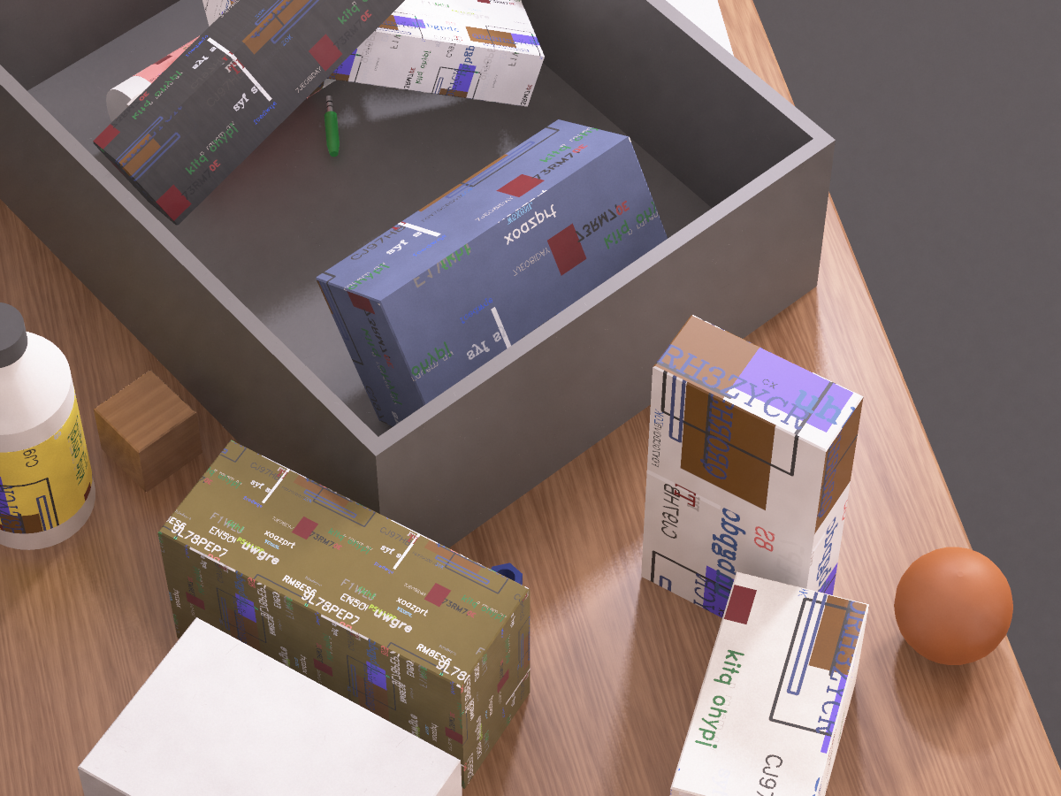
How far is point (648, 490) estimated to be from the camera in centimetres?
142.3

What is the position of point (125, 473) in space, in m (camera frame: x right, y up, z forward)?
(-0.209, -0.039, 1.525)

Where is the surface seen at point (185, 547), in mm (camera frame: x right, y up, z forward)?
(-162, -70, 1385)

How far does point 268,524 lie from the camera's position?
4.561 feet

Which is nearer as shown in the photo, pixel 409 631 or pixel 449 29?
pixel 409 631

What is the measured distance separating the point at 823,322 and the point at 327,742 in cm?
40.5

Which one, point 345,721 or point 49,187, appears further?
point 49,187

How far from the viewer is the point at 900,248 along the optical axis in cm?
268.6

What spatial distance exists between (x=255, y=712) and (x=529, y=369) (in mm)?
221

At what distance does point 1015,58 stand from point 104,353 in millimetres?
1461

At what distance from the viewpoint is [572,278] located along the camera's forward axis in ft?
4.955

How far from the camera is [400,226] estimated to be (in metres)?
1.516

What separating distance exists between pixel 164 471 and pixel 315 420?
0.128 m

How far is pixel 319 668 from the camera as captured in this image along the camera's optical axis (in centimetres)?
140.3

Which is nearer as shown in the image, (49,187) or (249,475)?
(249,475)

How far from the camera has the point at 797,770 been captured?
133.9cm

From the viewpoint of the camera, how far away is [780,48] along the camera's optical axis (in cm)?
283.1
